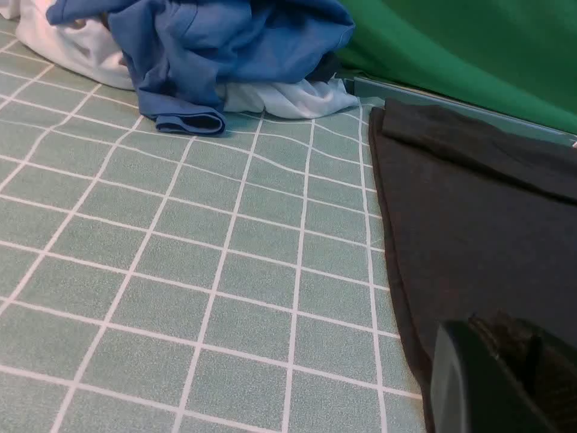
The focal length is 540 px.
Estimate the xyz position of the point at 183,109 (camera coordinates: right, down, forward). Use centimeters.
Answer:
(-8.5, -8.7, 44.1)

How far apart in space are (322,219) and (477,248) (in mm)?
118

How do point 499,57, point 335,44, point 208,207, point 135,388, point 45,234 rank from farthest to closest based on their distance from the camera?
point 499,57 → point 335,44 → point 208,207 → point 45,234 → point 135,388

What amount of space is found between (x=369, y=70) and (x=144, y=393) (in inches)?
18.28

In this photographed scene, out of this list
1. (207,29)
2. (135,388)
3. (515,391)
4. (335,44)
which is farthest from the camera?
(335,44)

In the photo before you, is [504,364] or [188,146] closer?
[504,364]

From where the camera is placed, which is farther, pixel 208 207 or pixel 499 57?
pixel 499 57

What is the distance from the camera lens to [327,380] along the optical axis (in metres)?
0.28

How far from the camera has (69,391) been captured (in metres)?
0.24

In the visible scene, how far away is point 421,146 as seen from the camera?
51.5 cm

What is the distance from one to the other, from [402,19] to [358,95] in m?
0.09

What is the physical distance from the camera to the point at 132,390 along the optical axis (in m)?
0.25

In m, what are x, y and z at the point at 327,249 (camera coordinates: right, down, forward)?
(0.026, 0.022, 0.369)

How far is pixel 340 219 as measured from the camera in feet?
1.32

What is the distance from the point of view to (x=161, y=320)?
285 mm

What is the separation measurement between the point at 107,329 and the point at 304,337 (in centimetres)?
10.5

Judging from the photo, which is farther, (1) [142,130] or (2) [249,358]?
(1) [142,130]

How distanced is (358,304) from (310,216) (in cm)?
8.6

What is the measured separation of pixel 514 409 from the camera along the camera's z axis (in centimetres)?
8.5

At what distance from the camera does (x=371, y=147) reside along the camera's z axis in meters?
0.50

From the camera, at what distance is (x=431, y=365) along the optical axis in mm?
301

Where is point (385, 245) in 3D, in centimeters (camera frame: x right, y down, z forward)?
(6.9, 2.1, 38.9)

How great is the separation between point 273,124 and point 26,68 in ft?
0.72
